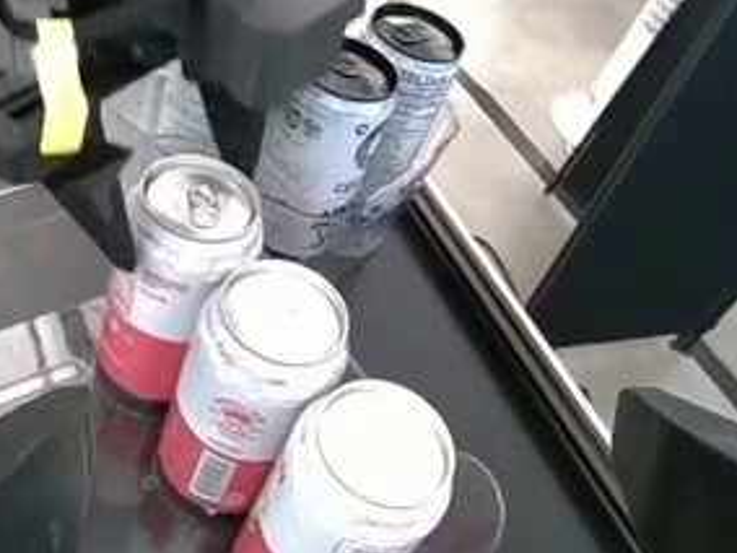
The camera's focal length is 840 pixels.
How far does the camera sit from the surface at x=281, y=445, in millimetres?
360 mm

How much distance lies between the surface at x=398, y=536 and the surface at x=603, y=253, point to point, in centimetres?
132.6 cm

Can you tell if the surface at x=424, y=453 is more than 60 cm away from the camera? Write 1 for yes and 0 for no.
0

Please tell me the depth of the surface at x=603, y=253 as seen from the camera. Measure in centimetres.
156.5 cm

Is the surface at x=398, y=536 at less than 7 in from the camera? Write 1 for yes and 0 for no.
0

